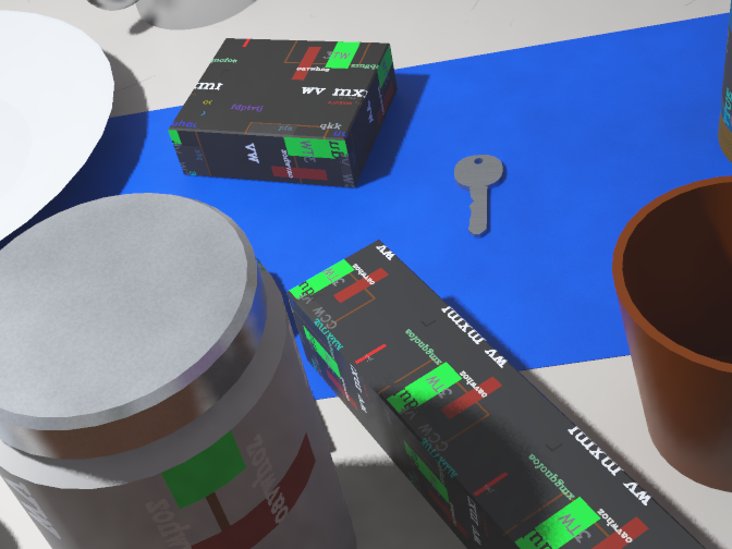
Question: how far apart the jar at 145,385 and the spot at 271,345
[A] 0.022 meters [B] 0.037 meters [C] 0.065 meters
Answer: [B] 0.037 meters

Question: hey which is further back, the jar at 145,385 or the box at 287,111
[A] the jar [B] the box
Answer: [B] the box

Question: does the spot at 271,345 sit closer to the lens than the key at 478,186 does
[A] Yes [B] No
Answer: [A] Yes

